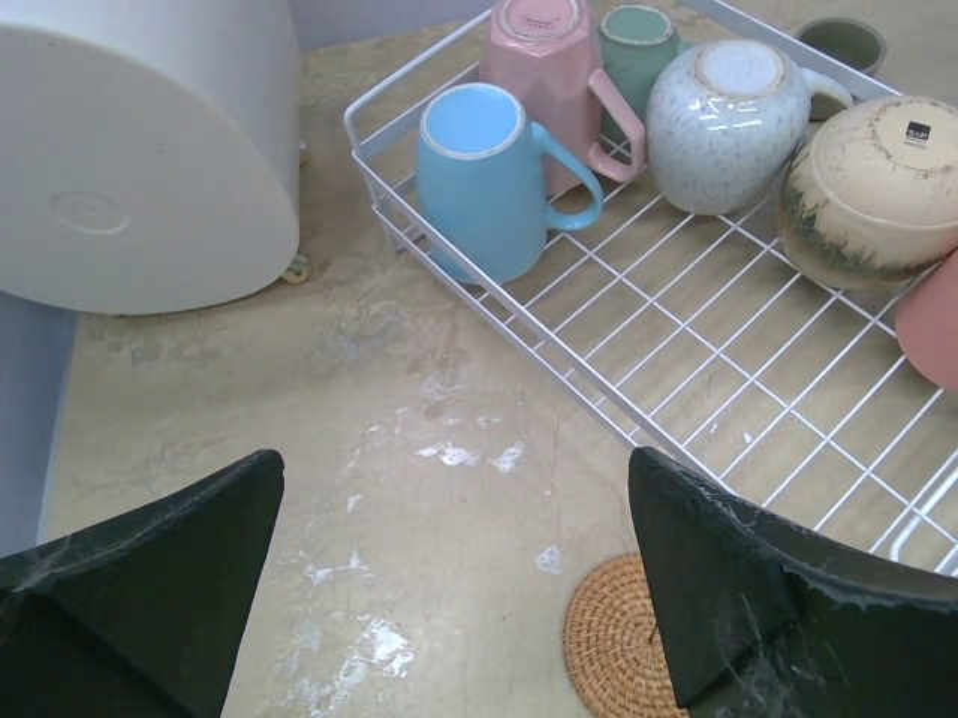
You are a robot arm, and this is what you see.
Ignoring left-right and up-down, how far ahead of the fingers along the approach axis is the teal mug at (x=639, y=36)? 14 inches
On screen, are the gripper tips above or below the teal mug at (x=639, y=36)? Below
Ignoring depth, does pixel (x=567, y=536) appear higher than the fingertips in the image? No
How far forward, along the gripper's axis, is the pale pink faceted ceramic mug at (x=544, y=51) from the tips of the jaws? 11 inches
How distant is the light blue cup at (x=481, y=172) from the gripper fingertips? 8 inches
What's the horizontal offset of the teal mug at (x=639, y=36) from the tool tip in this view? 5 inches to the right
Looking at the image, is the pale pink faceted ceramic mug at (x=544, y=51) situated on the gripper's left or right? Right
